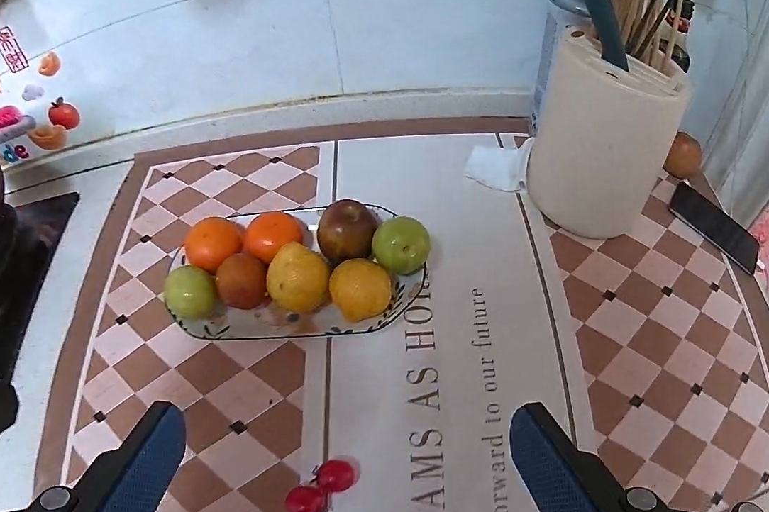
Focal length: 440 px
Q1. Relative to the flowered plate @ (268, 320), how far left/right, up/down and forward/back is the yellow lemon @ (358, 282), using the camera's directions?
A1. right by 8.9 cm, up by 3.8 cm and back by 4.6 cm

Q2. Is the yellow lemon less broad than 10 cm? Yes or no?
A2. yes

